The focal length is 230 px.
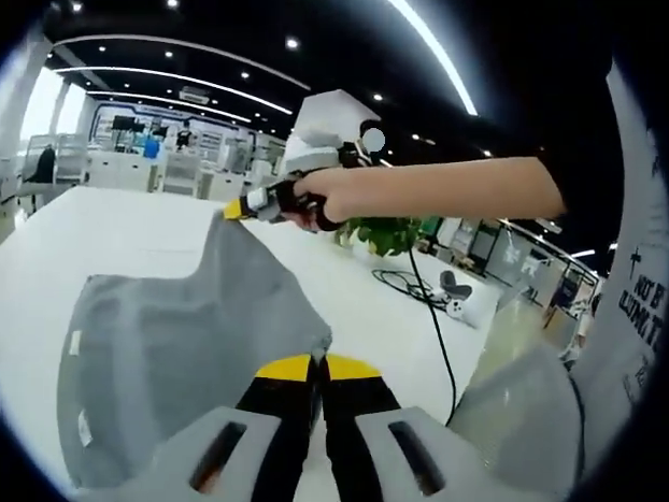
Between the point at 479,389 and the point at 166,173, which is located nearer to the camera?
the point at 479,389

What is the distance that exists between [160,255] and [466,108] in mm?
3182

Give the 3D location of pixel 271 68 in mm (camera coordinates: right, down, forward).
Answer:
(-1077, -3232, 2943)

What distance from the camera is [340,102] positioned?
3.13m

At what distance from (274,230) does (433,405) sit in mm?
802

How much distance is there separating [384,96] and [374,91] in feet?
0.58

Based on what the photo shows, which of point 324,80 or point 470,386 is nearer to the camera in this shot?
point 470,386

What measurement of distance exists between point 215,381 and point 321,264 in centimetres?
52.7

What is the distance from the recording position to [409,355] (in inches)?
15.31

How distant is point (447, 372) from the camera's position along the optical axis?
361mm

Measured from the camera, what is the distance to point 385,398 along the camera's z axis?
0.07 metres

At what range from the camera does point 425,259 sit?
4.977 feet

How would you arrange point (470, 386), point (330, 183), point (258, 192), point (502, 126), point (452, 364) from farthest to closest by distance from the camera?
point (502, 126), point (452, 364), point (470, 386), point (258, 192), point (330, 183)

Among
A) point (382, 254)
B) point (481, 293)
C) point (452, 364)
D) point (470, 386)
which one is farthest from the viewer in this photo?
point (481, 293)

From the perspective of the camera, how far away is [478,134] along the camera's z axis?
291.8cm

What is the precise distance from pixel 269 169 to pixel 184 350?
11.728 ft

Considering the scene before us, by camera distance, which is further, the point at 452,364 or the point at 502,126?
the point at 502,126

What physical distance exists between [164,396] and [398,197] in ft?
1.01

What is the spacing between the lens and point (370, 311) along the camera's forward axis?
1.701ft

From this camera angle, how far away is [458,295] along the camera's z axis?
2.619 ft

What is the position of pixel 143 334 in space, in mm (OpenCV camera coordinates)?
(-226, 101, 186)

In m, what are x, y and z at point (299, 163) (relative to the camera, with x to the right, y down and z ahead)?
(-0.044, -0.110, 0.270)

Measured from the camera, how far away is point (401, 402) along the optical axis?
0.27 m
